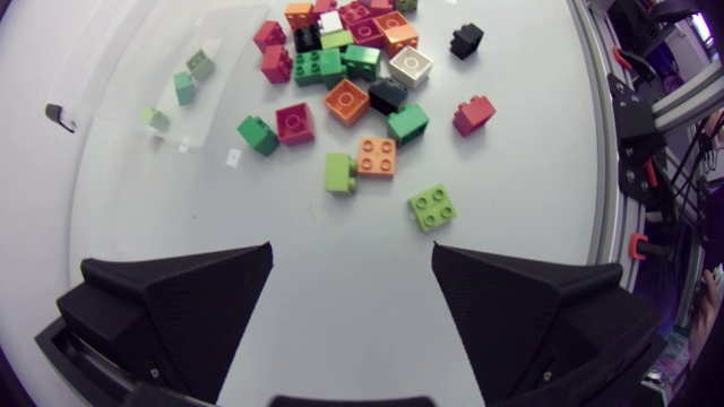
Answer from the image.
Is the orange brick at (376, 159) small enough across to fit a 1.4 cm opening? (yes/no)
no
